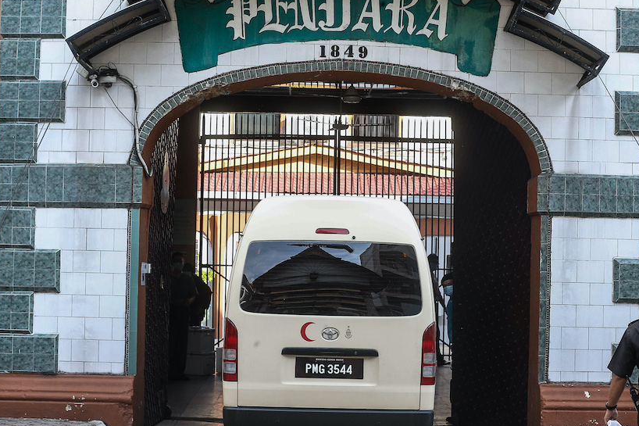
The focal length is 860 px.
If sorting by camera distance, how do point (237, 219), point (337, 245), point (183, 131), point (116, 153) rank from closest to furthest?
point (337, 245)
point (116, 153)
point (183, 131)
point (237, 219)

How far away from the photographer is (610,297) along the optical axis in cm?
845

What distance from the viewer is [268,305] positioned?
6.77m

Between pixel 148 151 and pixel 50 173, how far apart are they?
3.19 feet

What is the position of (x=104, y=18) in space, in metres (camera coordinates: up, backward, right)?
(1.86, -8.21, -2.06)

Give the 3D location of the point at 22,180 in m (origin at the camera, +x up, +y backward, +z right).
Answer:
(0.32, -8.46, -2.93)

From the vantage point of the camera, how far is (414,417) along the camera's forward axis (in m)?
6.71

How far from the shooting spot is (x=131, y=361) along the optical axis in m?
8.36

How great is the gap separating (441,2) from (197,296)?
23.4ft

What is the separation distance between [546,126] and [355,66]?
199cm

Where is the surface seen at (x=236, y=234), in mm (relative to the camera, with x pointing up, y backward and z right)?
(-577, -23425, -2275)

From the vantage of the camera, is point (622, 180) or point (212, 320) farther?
point (212, 320)

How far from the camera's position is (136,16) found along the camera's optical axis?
8335 millimetres

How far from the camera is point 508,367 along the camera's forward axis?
9.38 m

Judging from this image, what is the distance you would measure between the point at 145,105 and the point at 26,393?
2995mm

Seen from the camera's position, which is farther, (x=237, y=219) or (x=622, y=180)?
(x=237, y=219)

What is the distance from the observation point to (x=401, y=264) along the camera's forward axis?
22.5 ft

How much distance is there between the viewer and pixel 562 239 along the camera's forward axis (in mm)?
8464

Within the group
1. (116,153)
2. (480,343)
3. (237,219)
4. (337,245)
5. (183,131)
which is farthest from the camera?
(237,219)

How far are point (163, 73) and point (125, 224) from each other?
60.9 inches

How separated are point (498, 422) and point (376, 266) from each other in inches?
143

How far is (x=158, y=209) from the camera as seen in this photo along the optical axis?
9582 mm

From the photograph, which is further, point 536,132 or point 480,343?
point 480,343
